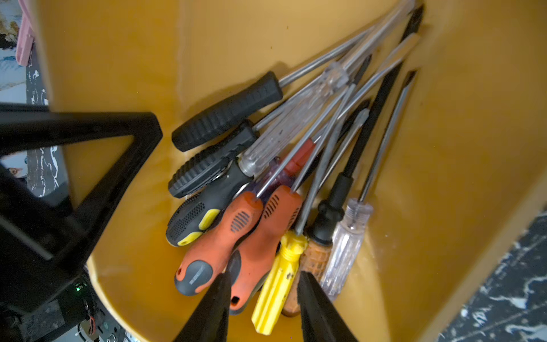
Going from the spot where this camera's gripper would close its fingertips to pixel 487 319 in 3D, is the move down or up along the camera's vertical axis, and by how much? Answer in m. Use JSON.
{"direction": "down", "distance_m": 0.033}

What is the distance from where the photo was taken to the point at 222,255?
11.8 cm

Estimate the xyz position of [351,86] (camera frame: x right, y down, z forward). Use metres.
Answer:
(0.044, -0.042, 0.099)

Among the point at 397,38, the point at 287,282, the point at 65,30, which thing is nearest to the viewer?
the point at 65,30

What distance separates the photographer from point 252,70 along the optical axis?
0.12 metres

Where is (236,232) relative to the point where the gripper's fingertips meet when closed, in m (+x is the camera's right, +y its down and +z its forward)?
(-0.018, -0.018, 0.020)

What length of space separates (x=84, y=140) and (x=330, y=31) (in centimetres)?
12.6

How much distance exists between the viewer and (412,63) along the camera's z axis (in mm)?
95

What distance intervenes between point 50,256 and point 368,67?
0.16 m

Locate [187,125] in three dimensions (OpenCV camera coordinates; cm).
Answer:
(-5.0, -2.8, 12.2)

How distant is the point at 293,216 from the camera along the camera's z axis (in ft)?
0.38

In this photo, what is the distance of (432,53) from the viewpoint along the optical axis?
91mm

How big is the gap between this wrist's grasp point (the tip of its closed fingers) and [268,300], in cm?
3.5

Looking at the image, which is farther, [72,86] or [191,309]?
[191,309]

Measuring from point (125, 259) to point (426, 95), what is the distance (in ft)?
0.64

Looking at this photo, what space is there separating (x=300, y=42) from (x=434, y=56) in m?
0.06

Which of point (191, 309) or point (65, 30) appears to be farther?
point (191, 309)

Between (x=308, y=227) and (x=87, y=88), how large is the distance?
0.13 m

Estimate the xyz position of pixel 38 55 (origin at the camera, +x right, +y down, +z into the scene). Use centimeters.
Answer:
(-8.1, -3.9, 6.8)

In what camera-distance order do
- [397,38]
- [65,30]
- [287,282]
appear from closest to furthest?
1. [65,30]
2. [397,38]
3. [287,282]

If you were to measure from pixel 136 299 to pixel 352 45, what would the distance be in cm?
18.7

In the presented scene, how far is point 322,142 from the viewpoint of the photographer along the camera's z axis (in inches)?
4.29

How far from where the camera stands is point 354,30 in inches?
3.85

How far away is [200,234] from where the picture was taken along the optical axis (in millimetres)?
133

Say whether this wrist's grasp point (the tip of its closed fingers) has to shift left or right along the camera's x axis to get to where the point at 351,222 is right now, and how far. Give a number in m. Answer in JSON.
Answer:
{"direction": "right", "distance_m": 0.053}

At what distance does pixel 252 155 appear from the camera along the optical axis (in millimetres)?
115
